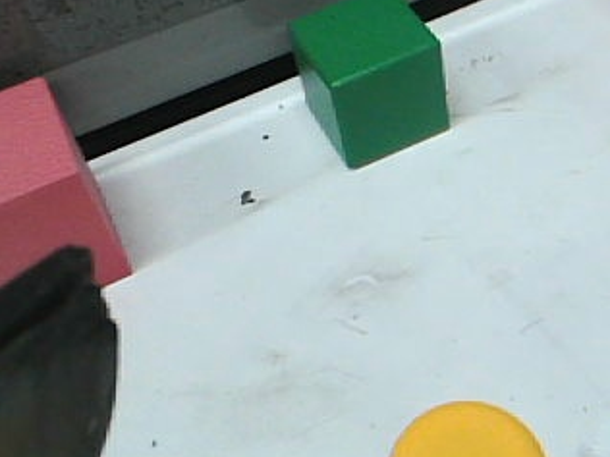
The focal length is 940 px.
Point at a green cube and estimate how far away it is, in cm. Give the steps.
Position in the image: (367, 56)
Opposite edges: (344, 0), (403, 147)
Apparent size = √((403 - 344)² + (147 - 0)²) = 158 px
True size ≈ 6.6 cm
Depth = focal length · true size / apparent size = 940 · 6.6 / 158 = 39.3 cm
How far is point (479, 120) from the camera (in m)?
0.406
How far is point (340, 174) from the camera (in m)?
0.394
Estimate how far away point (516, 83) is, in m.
0.420
